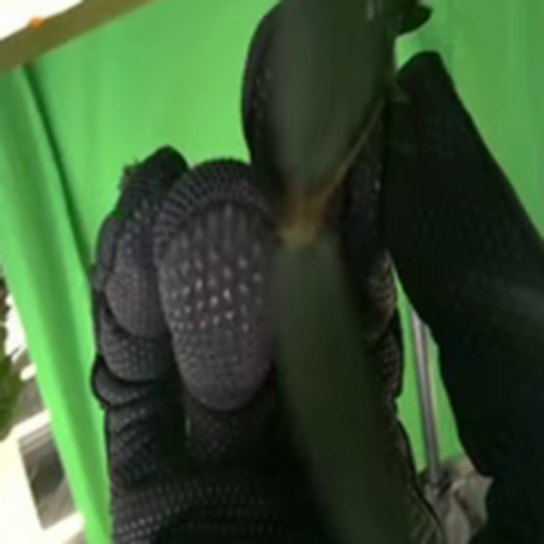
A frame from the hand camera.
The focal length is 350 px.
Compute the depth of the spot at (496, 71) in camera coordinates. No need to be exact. I'd estimate 125 cm.
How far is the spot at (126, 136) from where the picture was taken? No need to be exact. Around 115 cm.
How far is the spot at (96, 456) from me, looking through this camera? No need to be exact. Somewhere near 130 cm.
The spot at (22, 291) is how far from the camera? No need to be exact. 118 cm or so.
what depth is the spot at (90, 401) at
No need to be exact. Its depth is about 128 cm.
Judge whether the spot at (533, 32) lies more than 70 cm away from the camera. yes
